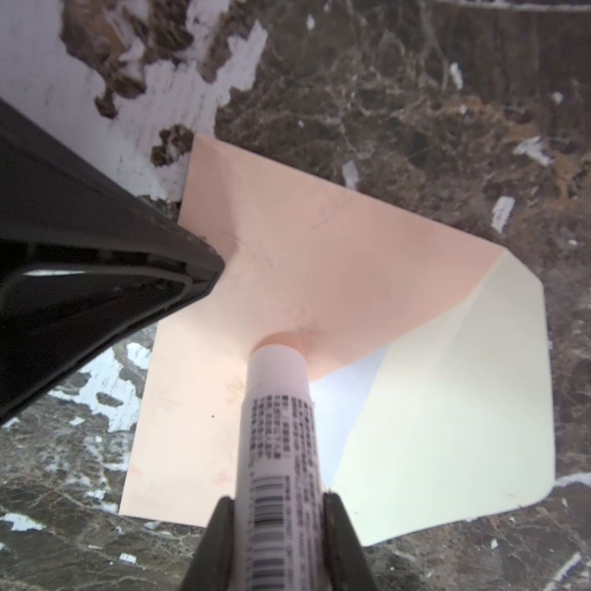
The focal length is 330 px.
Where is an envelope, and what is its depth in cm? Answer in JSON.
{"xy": [407, 306], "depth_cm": 12.4}
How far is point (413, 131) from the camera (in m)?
0.104
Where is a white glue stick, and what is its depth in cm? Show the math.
Pixel: (279, 493)
Edge pixels: (238, 467), (318, 467)
Apparent size = 318 - 238 = 80 px
True size ≈ 2.1 cm
Distance = focal length × true size / apparent size = 330 × 2.1 / 80 = 8.7 cm
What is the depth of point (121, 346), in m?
0.126
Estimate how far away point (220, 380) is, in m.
0.133
